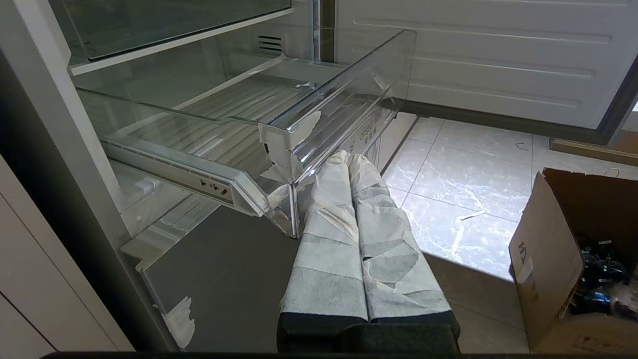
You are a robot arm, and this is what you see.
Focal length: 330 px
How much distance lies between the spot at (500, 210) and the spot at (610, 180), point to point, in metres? About 0.520 m
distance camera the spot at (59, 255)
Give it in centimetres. About 40.8 cm
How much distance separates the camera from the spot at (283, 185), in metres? About 0.321 m
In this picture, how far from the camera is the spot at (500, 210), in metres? About 1.632 m
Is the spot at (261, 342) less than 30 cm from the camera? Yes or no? No
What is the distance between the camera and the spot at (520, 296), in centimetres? About 123.5 cm
